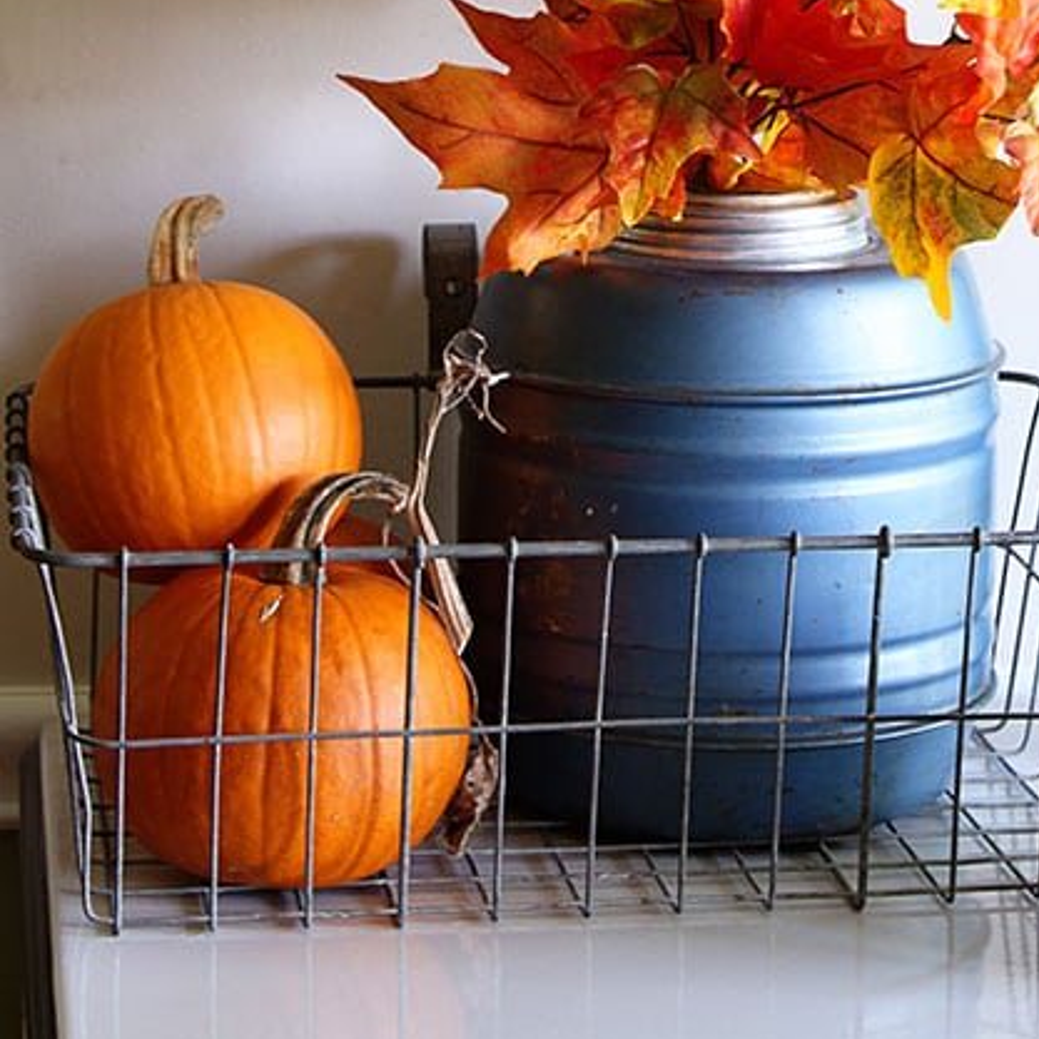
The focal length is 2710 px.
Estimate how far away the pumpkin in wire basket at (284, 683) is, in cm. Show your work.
Edge pixels: (330, 477), (330, 891)
True span ≈ 15.1 cm
Span in the image = 891 − 477 = 414 px
Distance = focal length × true span ÷ span in the image = 2710 × 15.1 ÷ 414 = 98.8 cm
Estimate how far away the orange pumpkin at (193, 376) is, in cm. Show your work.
Edge pixels: (45, 523), (304, 310)
True span ≈ 13.1 cm
Span in the image = √((304 − 45)² + (523 − 310)²) = 335 px
Distance = focal length × true span ÷ span in the image = 2710 × 13.1 ÷ 335 = 106.0 cm
